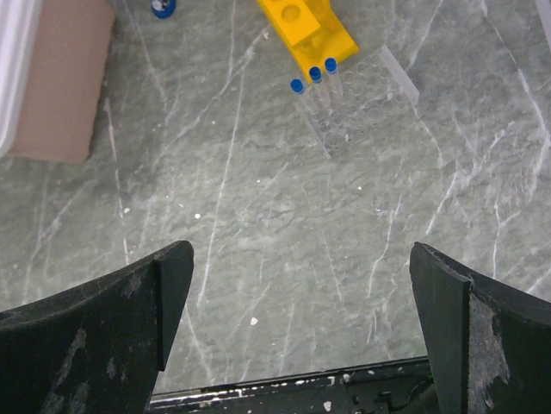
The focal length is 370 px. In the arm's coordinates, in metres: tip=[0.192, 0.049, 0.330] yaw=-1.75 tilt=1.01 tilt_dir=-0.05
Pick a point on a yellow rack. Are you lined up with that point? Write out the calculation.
Yellow rack: pixel (309, 30)
Going straight down, the gripper lands at: (363, 252)
Offset right in the picture ≈ -0.049 m
Offset up in the picture ≈ 0.240 m
Picture right, in the arm's axes = (cos(yaw), sin(yaw)) = (cos(-1.75), sin(-1.75)) = (-0.178, -0.984)
Picture up, in the arm's axes = (-sin(yaw), cos(yaw)) = (0.984, -0.178)
Move = offset right × picture right + offset up × picture up = -0.049 × (-0.178, -0.984) + 0.240 × (0.984, -0.178) = (0.245, 0.005) m
Target = tip + move = (0.192, 0.049) + (0.245, 0.005) = (0.437, 0.054) m
Distance to move = √(0.245² + 0.005²) = 0.245 m
Lined up (within 0.02 m)? 0.245 ≥ 0.02, so no
